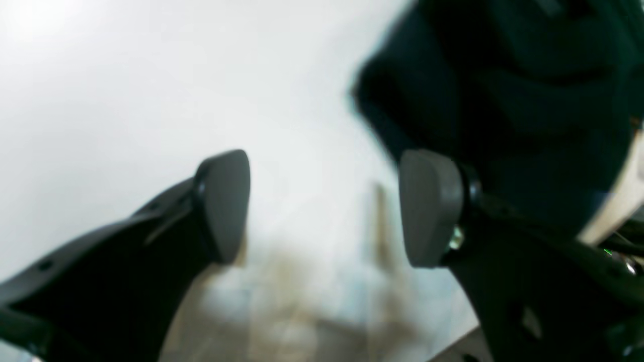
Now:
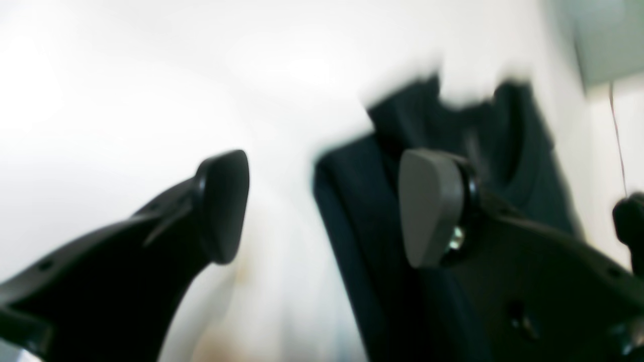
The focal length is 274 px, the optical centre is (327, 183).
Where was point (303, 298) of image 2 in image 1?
[300, 107]
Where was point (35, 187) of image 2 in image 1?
out of view
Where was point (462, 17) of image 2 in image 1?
out of view
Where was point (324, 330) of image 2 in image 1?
[331, 160]
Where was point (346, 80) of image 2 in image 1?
out of view
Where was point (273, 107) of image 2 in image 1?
out of view
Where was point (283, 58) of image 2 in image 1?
out of view
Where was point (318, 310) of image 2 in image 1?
[323, 130]
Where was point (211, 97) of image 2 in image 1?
out of view
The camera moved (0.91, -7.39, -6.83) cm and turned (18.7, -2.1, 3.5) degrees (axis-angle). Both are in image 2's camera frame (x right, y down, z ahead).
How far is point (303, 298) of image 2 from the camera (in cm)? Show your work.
Same point in image 1: (300, 107)
Lens distortion: small
With the camera's turn undone = (300, 107) rotated by (-18.7, 2.1, -3.5) degrees = (309, 200)
Shift in y = 200 − 298 = -98 px
Pixels from centre = 200 − 183 = 17 px
Depth = (focal length × move down − pixels from centre × move ahead) / shift = (274 × (-7.39) − 17 × (-6.83)) / (-98) = (-2024.86 − (-116.11)) / (-98) = -1908.75 / (-98) = 19.5 cm
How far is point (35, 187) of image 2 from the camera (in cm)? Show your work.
Same point in image 1: out of view, so can't triangulate
Estimated depth ≈ 14.0 cm
